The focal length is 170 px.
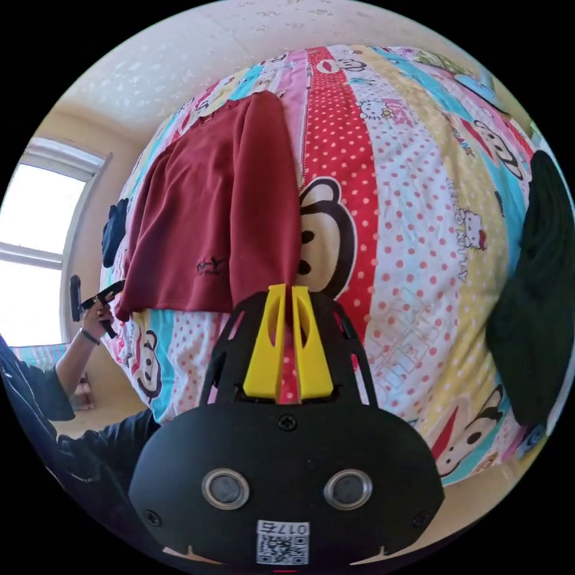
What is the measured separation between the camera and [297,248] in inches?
7.20

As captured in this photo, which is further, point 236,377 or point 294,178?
point 294,178

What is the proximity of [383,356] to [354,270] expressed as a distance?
0.10 m

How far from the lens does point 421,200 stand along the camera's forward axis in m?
0.14

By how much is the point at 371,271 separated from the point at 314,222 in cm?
8.7

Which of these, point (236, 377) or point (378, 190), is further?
point (378, 190)

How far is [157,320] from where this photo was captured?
11.34 inches

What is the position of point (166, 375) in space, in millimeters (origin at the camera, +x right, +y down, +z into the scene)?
(-245, 165, 262)

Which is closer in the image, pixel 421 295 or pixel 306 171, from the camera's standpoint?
pixel 421 295

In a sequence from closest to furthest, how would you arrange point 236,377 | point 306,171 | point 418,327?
1. point 236,377
2. point 418,327
3. point 306,171

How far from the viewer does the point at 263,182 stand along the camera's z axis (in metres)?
0.20

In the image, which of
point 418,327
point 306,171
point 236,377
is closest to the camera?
point 236,377

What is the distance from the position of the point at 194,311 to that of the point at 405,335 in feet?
0.98

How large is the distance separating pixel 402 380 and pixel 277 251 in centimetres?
20.0

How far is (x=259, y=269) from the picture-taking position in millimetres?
190

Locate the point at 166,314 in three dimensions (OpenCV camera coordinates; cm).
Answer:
(-23.9, 4.2, 28.1)

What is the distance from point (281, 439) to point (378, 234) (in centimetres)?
19.2

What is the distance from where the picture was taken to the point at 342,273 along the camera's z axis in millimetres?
174

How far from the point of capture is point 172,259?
0.905ft

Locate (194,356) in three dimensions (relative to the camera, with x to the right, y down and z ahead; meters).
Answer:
(-0.153, 0.104, 0.239)

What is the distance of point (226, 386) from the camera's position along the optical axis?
0.06 m

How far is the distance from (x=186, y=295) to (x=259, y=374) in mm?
247

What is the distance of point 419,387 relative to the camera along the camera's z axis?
12.6 centimetres
